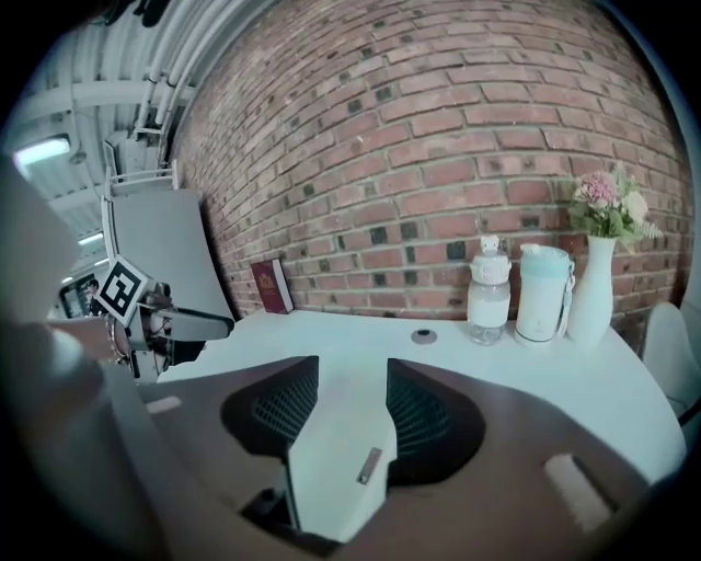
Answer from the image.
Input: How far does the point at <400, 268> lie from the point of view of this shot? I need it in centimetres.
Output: 40.5 cm
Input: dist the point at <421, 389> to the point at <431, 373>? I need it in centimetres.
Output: 1.1 cm
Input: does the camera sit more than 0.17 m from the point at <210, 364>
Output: yes
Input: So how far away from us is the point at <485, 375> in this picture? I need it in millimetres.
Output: 200 mm
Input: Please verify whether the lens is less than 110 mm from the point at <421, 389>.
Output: yes
